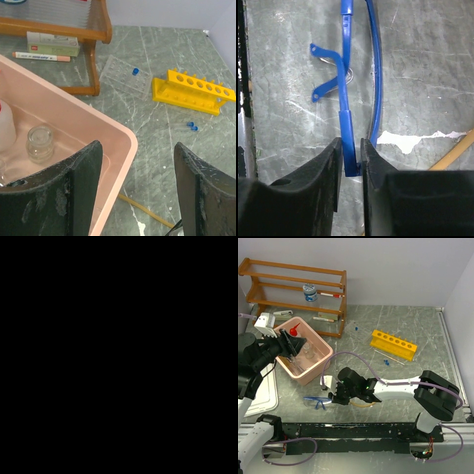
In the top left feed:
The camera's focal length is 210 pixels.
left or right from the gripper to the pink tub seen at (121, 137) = Left.
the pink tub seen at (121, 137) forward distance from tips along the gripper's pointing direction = 12.4 cm.
